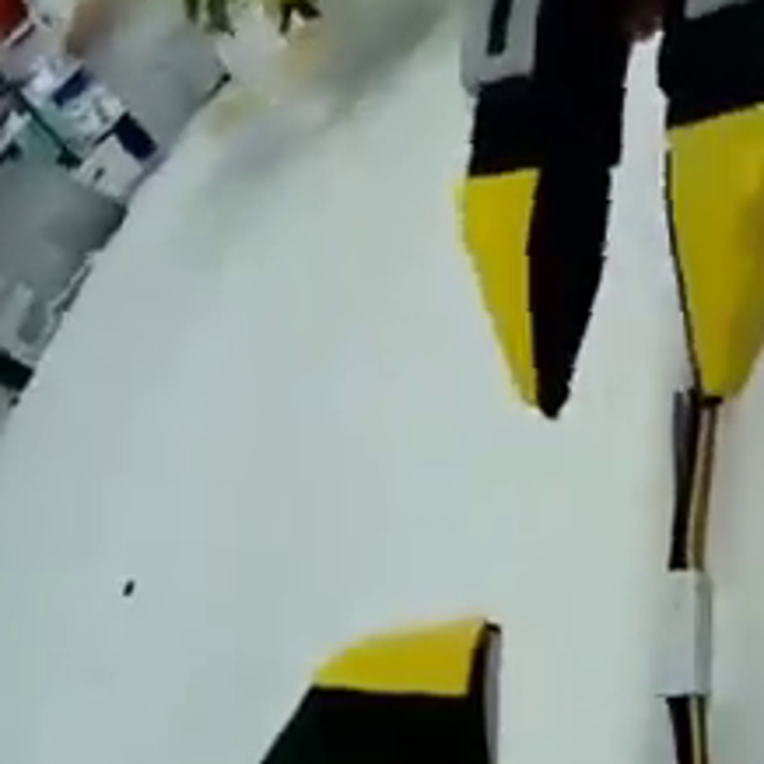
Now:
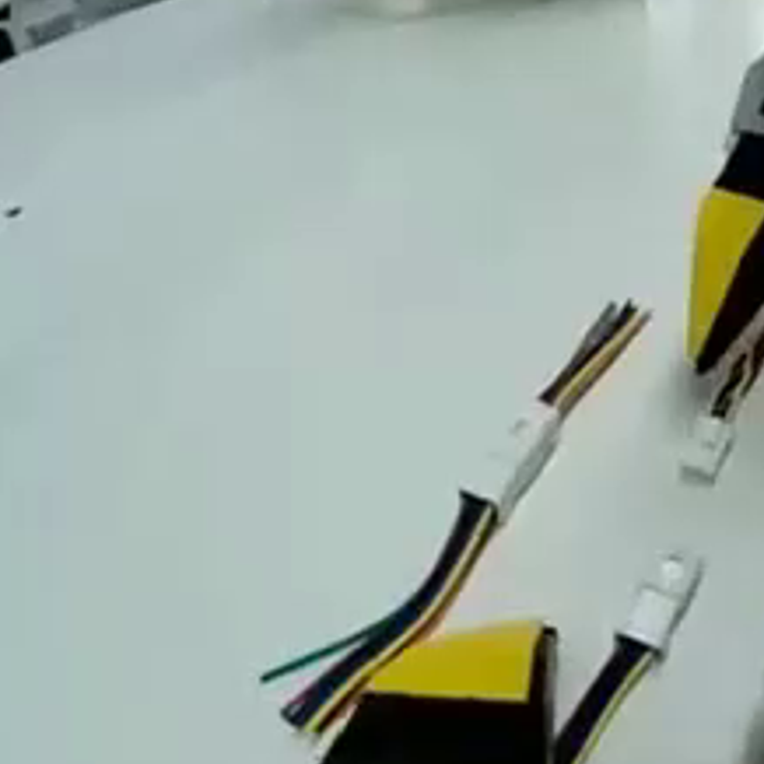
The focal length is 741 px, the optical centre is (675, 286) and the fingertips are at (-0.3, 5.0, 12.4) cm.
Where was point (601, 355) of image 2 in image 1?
[697, 477]
